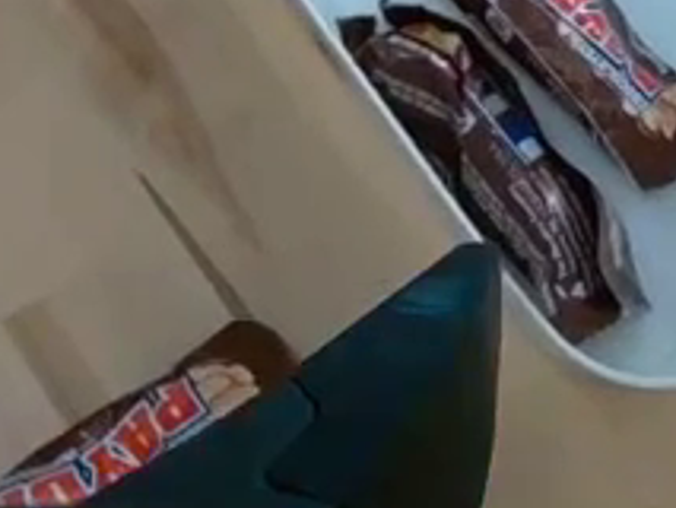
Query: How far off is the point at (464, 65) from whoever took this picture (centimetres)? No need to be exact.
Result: 23 cm
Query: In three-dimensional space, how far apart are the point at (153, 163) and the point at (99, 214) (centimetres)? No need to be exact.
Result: 2 cm
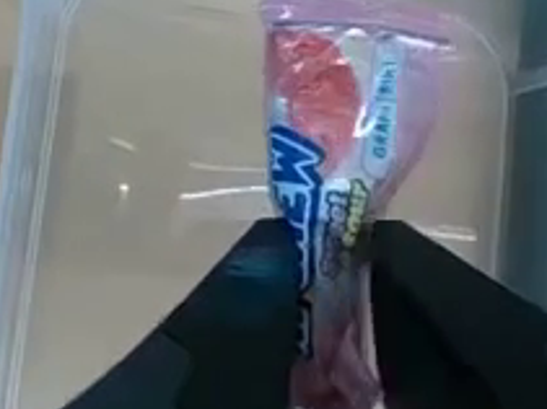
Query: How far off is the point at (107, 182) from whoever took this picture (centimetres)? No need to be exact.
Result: 20 cm
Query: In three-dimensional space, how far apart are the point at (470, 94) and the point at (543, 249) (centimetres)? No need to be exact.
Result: 4 cm
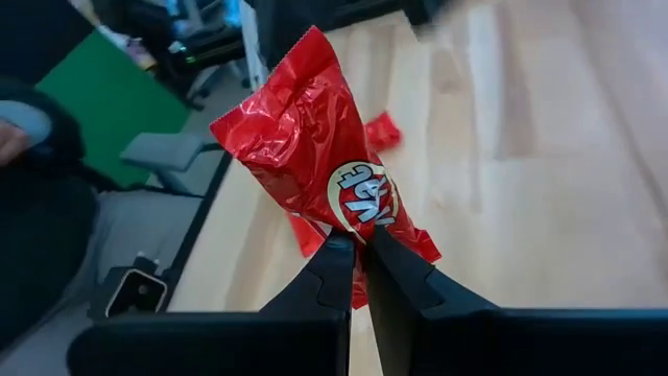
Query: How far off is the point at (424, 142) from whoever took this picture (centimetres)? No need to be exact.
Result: 31 cm
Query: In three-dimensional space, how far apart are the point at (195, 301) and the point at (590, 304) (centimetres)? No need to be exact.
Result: 29 cm
